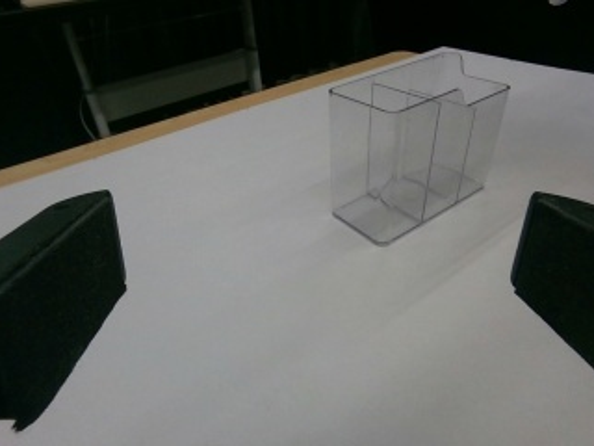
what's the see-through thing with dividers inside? a clear plastic organizer
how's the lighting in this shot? it's fairly dim, with a dull grey cast on the table and a very dark background.
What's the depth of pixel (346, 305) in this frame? Around 0.256 metres.
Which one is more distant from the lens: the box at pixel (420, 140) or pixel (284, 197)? Pixel (284, 197).
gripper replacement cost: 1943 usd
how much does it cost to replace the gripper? 1943 usd
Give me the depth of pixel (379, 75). Around 0.297 metres.
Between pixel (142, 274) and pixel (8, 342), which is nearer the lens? Pixel (8, 342).
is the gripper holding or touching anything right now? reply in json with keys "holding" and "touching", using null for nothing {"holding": null, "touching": null}
